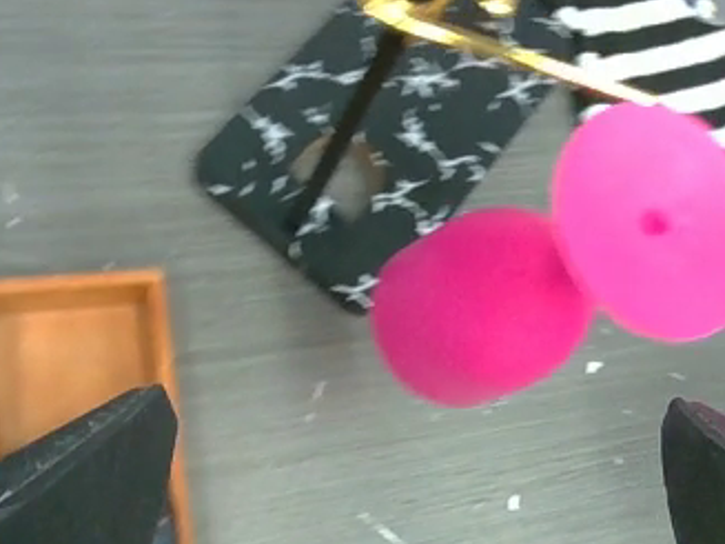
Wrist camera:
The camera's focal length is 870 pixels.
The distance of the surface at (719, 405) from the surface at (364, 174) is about 0.290 metres.
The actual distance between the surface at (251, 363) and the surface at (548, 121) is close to 0.270 metres.
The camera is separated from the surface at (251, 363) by 0.508 metres.
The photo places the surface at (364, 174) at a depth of 0.540 metres.
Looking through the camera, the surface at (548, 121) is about 0.608 metres away.
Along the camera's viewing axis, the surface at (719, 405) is 0.580 metres out.
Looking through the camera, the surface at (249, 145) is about 0.525 metres away.
